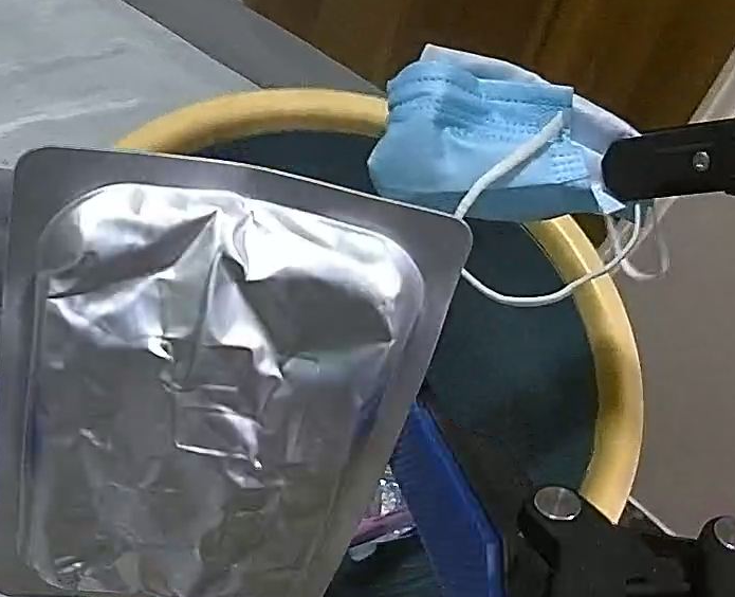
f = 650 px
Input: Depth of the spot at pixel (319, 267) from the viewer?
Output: 9.3 cm.
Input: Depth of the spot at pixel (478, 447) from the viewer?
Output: 9.8 cm.
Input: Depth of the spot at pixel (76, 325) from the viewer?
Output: 8.6 cm.
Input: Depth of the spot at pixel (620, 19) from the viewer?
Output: 42.2 cm.
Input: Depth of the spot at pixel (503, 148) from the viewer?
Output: 19.0 cm.
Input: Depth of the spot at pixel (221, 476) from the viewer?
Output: 10.0 cm.
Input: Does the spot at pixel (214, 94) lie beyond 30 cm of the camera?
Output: Yes.
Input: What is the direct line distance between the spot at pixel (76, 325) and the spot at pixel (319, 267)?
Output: 3.6 cm.
